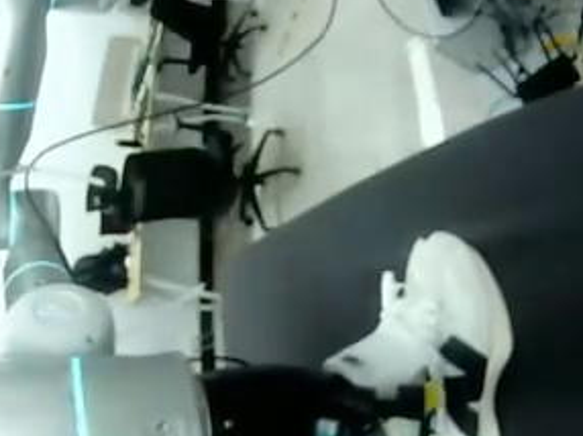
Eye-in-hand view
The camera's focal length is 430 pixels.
**Quick one: depth of the spot at pixel (296,182)? Give it in metres. Use a full sentence.**
The distance from the camera to the spot at pixel (296,182) comes out to 2.44 meters.

**Tell me: the spot at pixel (455,1) or the spot at pixel (484,96), which is nearer the camera? Use a full sentence.**
Depth-wise, of the spot at pixel (455,1) and the spot at pixel (484,96), the nearer is the spot at pixel (455,1).

**whether the spot at pixel (478,355) is farther from the viewer than the spot at pixel (184,172)**
no

**How long would a straight line from the spot at pixel (478,355) to the spot at pixel (296,182) be? Give it in metres. Use a full sentence.**
The actual distance between the spot at pixel (478,355) and the spot at pixel (296,182) is close to 2.11 meters.

**Depth reading at the spot at pixel (376,7)? Give it in metres. Use a full sentence.**
The distance from the camera to the spot at pixel (376,7) comes out to 1.98 meters.

**Now find how far the spot at pixel (455,1) is from the spot at pixel (94,198). Give it in metres. Use a full sentence.**
The estimated distance from the spot at pixel (455,1) to the spot at pixel (94,198) is 1.80 meters.

